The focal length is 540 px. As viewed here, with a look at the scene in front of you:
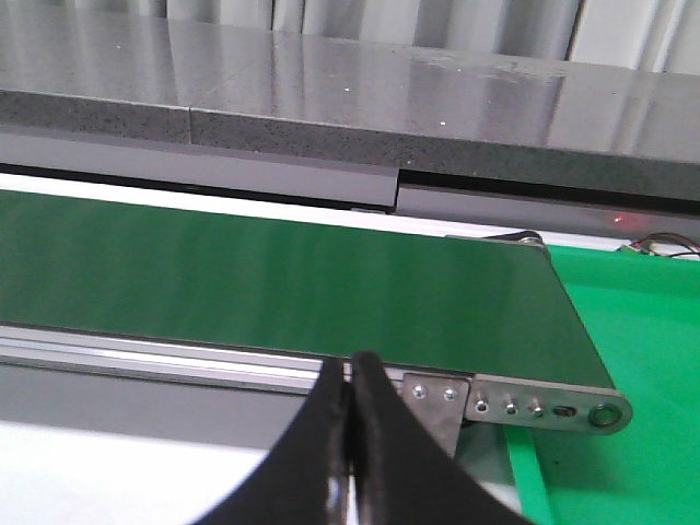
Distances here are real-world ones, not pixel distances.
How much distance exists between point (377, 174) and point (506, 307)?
0.286 meters

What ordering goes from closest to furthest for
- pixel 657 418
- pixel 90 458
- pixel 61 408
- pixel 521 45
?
pixel 90 458 → pixel 61 408 → pixel 657 418 → pixel 521 45

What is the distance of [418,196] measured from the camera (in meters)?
0.599

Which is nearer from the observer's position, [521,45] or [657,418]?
[657,418]

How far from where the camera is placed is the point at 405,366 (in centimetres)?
27.7

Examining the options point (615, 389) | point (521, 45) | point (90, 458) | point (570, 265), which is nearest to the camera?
point (615, 389)

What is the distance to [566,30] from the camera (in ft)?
3.517

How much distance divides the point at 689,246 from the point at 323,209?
389 millimetres

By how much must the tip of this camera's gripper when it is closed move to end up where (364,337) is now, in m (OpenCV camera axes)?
(0.007, 0.016, 0.177)

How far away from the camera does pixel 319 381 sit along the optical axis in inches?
3.91

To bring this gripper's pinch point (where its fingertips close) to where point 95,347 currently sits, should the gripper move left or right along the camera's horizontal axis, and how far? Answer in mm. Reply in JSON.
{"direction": "left", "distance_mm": 133}

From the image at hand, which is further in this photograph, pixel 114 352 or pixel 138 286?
pixel 138 286

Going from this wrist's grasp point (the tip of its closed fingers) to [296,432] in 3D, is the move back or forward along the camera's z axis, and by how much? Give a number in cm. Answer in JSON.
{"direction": "back", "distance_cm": 3.4}

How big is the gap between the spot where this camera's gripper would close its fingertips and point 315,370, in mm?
167

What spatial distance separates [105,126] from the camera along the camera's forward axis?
55.8 centimetres

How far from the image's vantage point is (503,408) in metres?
0.274

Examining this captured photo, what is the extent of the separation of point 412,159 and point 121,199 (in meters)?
0.304

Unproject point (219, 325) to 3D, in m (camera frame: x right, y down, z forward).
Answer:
(-0.069, 0.041, 0.292)

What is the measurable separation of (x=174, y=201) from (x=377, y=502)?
21.36 inches

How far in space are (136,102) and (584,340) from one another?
46.8 centimetres

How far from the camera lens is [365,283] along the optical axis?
341 millimetres

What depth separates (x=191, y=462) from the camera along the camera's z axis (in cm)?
29.9

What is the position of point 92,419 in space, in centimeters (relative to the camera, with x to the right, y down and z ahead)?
(-14.9, 9.9, 31.8)

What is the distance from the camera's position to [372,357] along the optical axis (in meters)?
0.113

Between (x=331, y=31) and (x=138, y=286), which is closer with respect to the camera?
(x=138, y=286)

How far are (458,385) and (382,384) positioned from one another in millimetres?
190

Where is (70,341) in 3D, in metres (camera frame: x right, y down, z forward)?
(-0.142, 0.047, 0.280)
